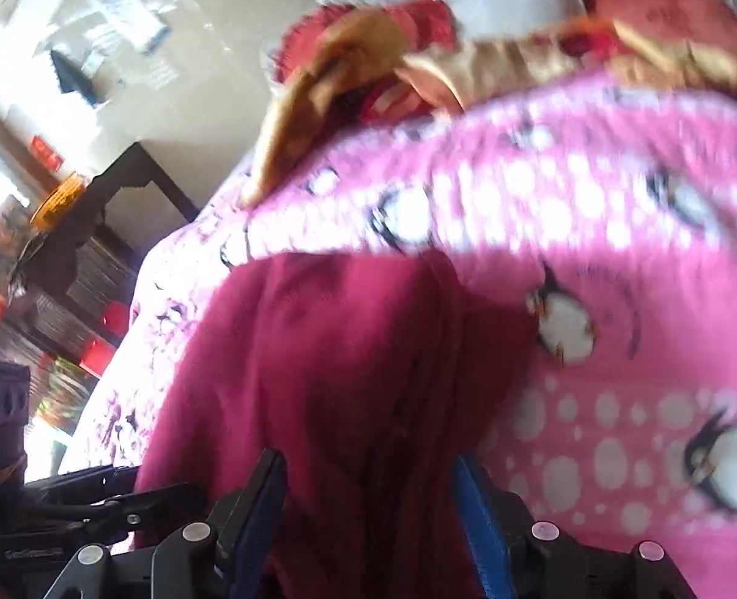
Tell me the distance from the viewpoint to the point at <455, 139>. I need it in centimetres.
It's about 27.6cm away.
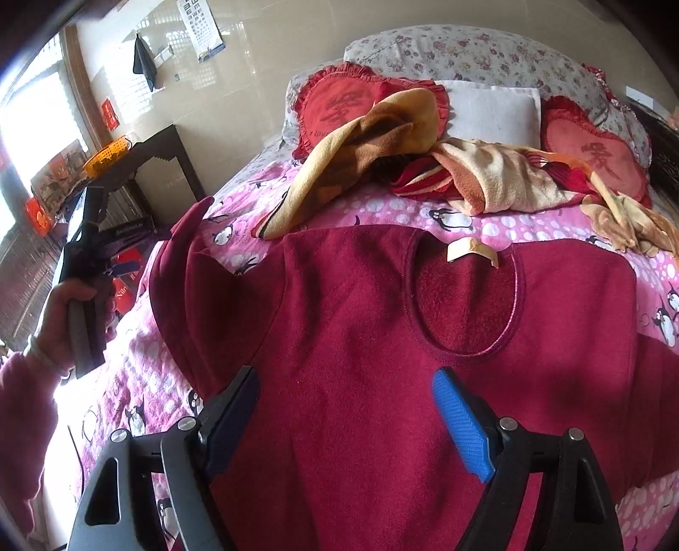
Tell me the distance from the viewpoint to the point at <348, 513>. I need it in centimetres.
It's about 13.5cm away.
